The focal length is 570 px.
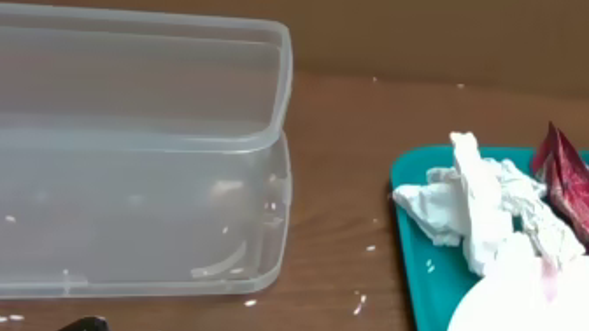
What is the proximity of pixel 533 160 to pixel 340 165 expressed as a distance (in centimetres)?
15.4

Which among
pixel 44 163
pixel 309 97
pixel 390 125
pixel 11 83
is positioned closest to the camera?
pixel 44 163

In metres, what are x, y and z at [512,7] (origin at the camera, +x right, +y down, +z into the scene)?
(0.222, -0.162, 0.551)

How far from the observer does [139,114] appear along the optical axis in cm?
46.8

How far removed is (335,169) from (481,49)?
24.0 cm

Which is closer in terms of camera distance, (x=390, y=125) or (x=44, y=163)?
(x=44, y=163)

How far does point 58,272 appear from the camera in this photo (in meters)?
0.334

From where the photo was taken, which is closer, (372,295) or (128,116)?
(372,295)

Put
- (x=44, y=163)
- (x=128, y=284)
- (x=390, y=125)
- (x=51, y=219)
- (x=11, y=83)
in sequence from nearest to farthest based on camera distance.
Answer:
(x=44, y=163)
(x=51, y=219)
(x=128, y=284)
(x=11, y=83)
(x=390, y=125)

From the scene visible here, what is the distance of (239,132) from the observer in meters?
0.468

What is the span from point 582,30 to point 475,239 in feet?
1.169

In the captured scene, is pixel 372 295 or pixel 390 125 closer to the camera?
pixel 372 295

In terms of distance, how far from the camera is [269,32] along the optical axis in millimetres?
413

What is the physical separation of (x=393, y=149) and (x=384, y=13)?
16.8 centimetres

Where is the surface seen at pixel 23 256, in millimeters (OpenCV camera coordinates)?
(-139, 47, 326)

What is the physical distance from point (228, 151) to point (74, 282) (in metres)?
0.129

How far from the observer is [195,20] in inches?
16.61

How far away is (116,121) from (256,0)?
0.197 meters

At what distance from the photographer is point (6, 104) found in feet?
1.553

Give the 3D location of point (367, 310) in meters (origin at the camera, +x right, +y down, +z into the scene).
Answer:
(0.042, 0.084, 0.328)

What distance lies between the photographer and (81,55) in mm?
441

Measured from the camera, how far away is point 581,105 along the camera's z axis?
1.864 feet

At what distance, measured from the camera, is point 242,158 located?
27.7cm
